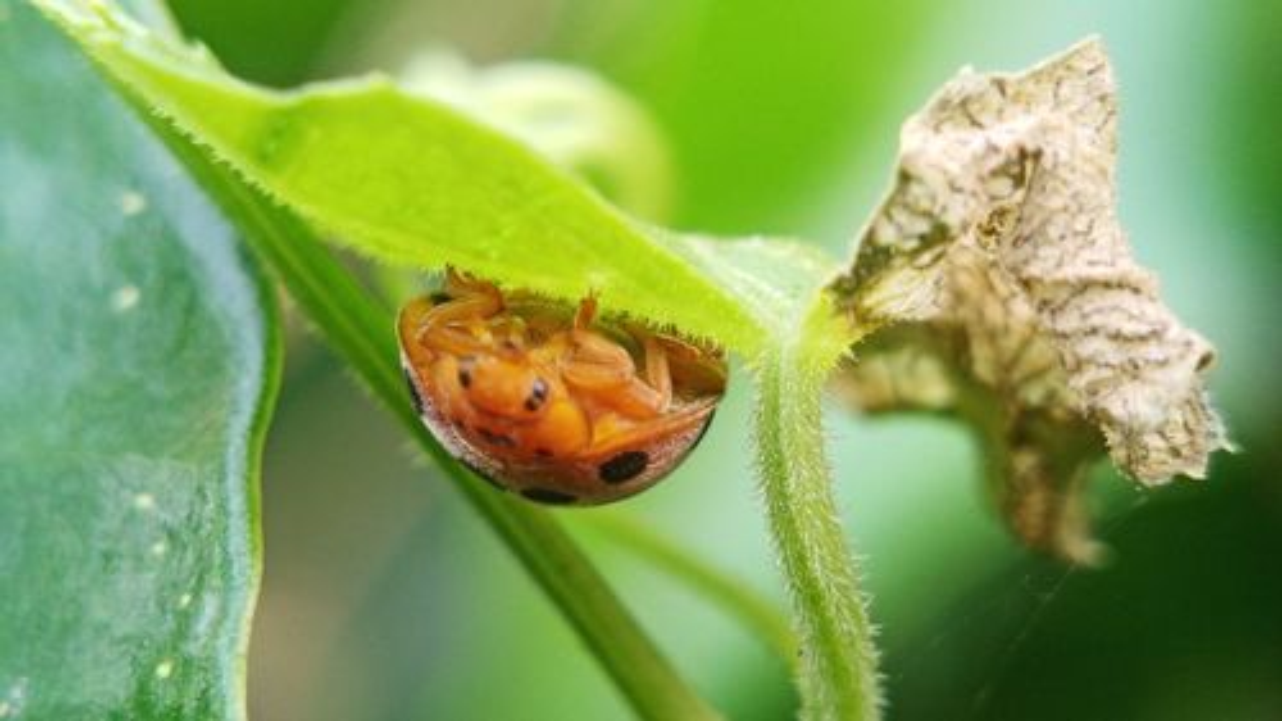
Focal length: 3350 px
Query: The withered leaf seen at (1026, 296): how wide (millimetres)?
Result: 7 mm
